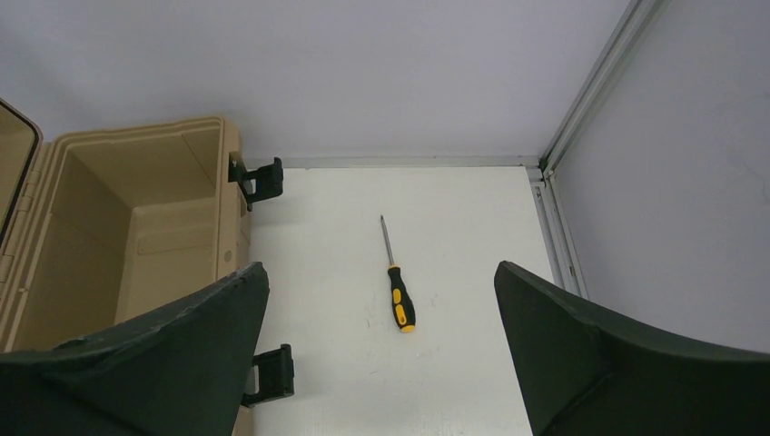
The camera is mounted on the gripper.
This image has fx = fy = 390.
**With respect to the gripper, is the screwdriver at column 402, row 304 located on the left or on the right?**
right

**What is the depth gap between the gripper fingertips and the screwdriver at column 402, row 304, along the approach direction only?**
18.0 centimetres

